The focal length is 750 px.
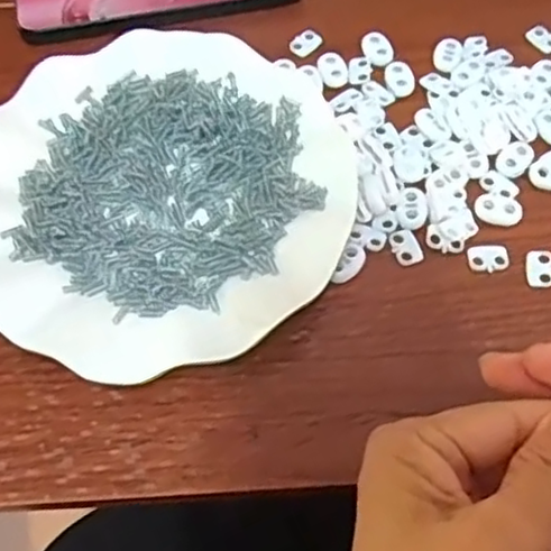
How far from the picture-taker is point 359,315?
1.139ft

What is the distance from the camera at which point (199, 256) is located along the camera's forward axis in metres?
0.351

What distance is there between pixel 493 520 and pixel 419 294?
0.152 metres

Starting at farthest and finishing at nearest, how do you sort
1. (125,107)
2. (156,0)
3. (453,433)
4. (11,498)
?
(156,0)
(125,107)
(11,498)
(453,433)

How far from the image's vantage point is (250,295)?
33.6cm

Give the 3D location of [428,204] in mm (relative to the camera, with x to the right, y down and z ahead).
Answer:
(75, -35, 366)

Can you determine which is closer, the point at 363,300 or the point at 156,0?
the point at 363,300

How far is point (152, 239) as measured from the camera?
0.358 m

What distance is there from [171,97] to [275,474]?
0.649 feet

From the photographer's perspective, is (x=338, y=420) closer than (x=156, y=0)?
Yes

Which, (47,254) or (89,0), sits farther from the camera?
(89,0)

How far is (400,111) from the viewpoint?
15.59 inches

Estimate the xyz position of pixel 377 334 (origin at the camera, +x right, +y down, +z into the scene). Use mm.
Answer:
(46, 27, 342)

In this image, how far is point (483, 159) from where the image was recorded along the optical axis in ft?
1.237

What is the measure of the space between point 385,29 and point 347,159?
0.111 meters

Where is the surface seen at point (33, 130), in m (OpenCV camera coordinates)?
(-0.122, -0.073, 0.377)

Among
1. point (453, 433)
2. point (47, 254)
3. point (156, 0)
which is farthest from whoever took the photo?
point (156, 0)

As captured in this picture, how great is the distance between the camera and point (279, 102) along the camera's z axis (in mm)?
377

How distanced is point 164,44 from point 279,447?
218mm

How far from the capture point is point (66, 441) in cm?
32.2

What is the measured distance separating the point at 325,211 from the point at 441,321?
73 mm

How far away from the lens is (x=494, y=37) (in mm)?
423

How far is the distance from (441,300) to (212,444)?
123mm
